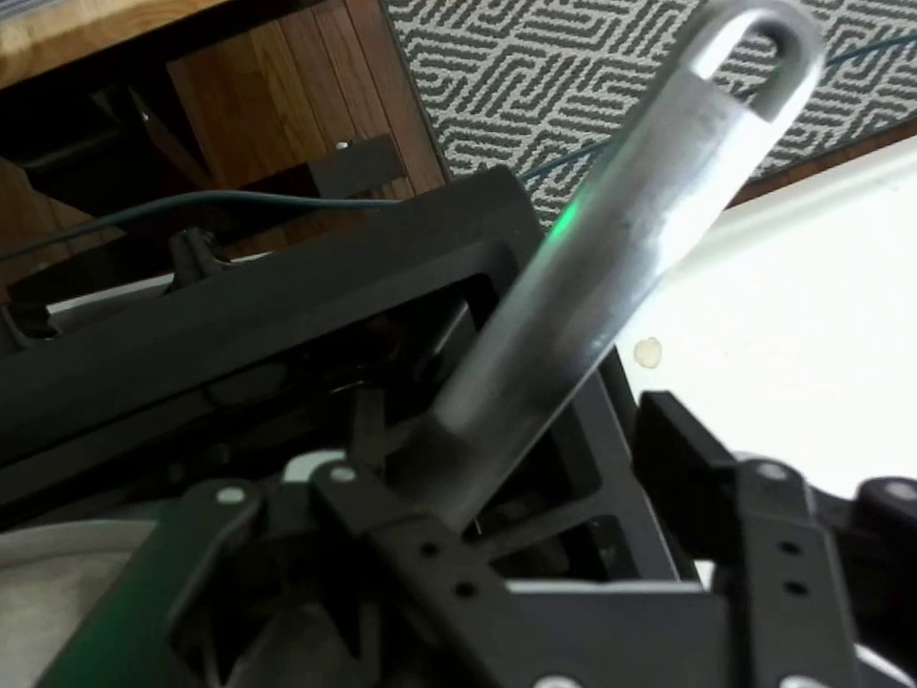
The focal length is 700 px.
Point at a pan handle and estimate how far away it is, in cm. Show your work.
Pixel: (612, 253)
Endpoints: (558, 222), (654, 286)
Apparent size = sqrt((654 - 558)^2 + (286 - 222)^2) = 115 px
True size: about 2.3 cm
Depth = focal length * true size / apparent size = 700 * 2.3 / 115 = 14.0 cm
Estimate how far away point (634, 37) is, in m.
1.281
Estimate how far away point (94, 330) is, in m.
0.254
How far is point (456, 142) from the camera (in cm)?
127.1
